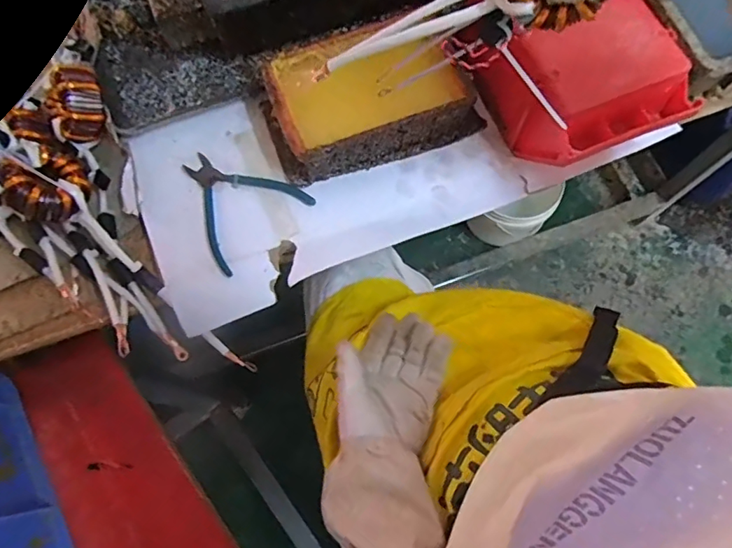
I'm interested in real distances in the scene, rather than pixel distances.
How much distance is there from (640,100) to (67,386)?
67.9 centimetres

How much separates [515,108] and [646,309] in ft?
3.31

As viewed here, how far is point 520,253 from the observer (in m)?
1.25

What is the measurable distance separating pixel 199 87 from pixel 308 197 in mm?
203

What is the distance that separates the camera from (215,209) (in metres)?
0.58

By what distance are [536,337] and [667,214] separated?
1.15 metres

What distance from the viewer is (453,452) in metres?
0.44

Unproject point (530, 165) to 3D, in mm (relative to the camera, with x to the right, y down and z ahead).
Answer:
(185, -122, 583)

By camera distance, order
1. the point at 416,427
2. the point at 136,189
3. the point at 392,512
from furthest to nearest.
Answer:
the point at 136,189
the point at 416,427
the point at 392,512

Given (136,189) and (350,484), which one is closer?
(350,484)

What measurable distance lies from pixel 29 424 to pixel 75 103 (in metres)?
0.36

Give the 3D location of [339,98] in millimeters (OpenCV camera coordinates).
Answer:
(-29, -186, 550)

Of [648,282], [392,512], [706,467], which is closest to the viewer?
[706,467]

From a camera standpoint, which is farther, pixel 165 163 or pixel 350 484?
pixel 165 163

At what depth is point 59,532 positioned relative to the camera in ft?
1.78

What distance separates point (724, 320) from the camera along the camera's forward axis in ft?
4.40

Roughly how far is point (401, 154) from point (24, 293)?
1.497 ft

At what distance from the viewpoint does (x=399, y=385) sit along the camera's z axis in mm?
502

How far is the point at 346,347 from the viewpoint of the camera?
1.653ft

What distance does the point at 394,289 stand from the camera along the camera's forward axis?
63.6cm

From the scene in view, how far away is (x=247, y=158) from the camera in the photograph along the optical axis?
59.5 centimetres

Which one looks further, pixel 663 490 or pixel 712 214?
pixel 712 214

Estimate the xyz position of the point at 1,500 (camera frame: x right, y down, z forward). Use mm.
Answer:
(-347, 217, 495)
